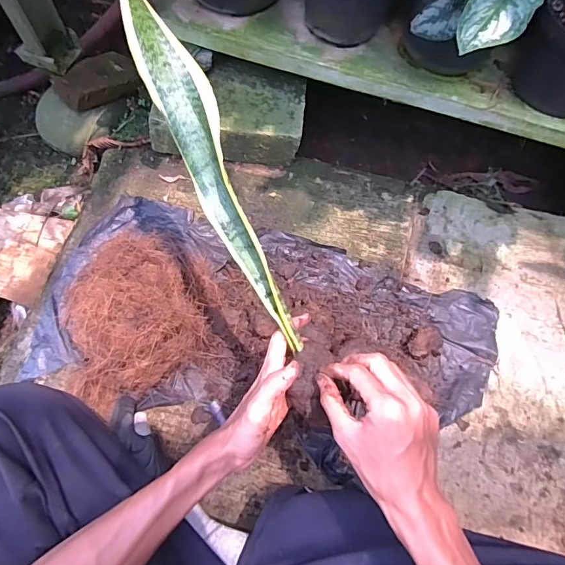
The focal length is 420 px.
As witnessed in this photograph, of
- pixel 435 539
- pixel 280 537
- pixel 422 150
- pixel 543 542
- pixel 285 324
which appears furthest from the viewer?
pixel 422 150

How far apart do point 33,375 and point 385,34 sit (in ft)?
2.555

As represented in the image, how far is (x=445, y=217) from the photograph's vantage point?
2.513 ft

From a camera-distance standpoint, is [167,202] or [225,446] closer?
[225,446]

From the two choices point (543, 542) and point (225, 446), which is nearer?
point (225, 446)

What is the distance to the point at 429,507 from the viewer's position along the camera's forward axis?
36.6cm

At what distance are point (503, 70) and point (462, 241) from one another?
28.3 centimetres

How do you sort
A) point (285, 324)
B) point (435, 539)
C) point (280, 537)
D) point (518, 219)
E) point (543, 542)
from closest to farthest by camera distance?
point (435, 539)
point (285, 324)
point (280, 537)
point (543, 542)
point (518, 219)

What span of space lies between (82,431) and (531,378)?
2.026 feet

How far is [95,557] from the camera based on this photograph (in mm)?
345

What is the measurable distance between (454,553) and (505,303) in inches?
17.85

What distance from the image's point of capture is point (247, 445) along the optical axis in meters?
0.382

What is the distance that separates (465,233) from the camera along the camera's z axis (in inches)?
29.80

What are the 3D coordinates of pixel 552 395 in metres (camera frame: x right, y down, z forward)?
(0.388, 0.159, 0.673)

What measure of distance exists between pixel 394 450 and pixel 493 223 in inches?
21.70

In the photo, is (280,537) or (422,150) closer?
(280,537)

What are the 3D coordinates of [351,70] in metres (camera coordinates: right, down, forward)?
(0.109, -0.341, 0.659)

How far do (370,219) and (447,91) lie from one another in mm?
231

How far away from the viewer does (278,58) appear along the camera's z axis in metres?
0.663

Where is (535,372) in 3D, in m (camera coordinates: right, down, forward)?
(0.371, 0.128, 0.682)

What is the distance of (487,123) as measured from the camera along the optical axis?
67.8 cm

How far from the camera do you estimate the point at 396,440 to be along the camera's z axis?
0.362 metres

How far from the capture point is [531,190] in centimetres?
93.6
